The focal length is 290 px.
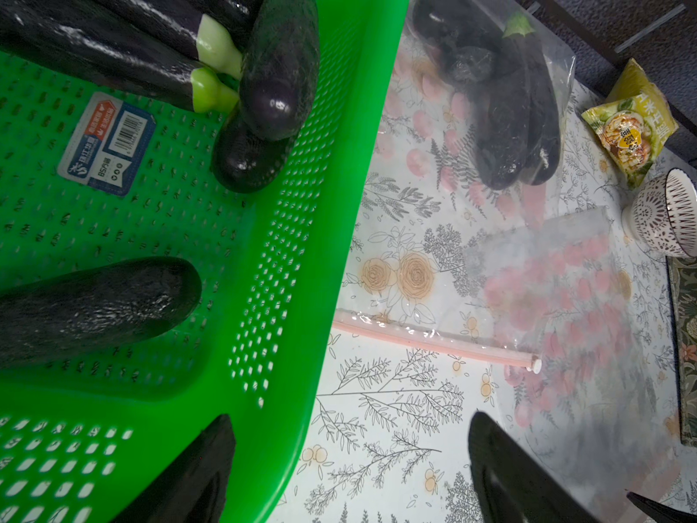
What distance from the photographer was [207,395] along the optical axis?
0.171 m

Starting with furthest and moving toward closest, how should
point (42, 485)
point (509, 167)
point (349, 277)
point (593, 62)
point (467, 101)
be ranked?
point (593, 62) > point (467, 101) > point (509, 167) > point (349, 277) > point (42, 485)

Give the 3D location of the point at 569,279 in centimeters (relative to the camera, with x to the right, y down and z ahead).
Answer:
(27.2, 2.1, 36.2)

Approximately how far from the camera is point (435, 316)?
0.270 m

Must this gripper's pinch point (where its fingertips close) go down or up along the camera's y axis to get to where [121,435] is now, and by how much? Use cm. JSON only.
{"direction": "down", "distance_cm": 3.3}

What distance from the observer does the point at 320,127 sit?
17.0 cm

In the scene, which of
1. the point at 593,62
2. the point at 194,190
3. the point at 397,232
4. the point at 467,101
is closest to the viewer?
the point at 194,190

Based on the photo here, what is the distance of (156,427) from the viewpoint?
15.8 centimetres

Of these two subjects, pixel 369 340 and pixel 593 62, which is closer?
pixel 369 340

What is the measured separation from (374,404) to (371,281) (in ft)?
0.300

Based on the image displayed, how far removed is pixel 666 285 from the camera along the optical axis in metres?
0.468

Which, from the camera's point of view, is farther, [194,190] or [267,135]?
[194,190]

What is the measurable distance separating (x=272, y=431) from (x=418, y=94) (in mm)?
301

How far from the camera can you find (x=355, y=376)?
231 mm

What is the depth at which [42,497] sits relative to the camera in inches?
4.39

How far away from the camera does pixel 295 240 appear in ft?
0.499

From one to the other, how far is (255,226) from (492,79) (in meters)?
0.265

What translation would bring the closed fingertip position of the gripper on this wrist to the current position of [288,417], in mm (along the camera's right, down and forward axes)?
(-23, 7, 19)

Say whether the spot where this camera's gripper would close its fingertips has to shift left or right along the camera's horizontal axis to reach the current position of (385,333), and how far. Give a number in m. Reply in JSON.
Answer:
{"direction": "right", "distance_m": 0.031}

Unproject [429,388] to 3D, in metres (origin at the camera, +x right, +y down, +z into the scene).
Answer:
(0.071, 0.104, 0.258)

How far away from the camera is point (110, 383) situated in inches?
6.57

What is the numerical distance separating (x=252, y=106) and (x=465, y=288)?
9.40 inches

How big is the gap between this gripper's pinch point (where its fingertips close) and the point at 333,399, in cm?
13.5

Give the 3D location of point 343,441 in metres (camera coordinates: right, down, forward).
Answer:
(-0.003, 0.126, 0.221)

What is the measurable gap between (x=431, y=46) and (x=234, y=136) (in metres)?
0.242

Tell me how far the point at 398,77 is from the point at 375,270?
18.1 centimetres

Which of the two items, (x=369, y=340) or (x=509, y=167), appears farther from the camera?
(x=509, y=167)
